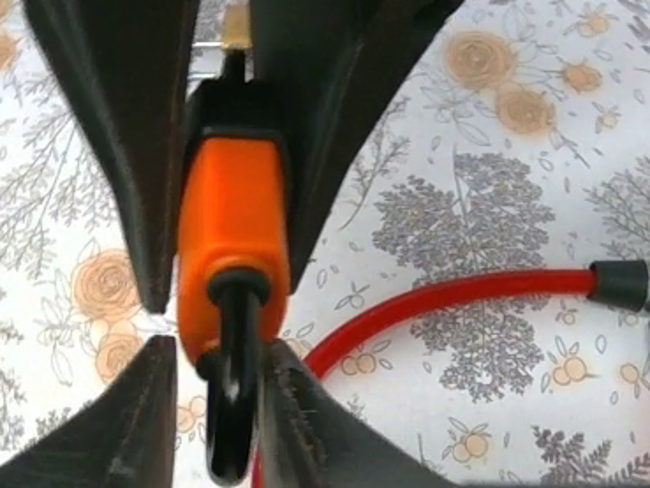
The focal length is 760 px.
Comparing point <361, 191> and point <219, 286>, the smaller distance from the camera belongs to point <219, 286>.
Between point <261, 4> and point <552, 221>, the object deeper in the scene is point <552, 221>.
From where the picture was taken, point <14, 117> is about 423 mm away.
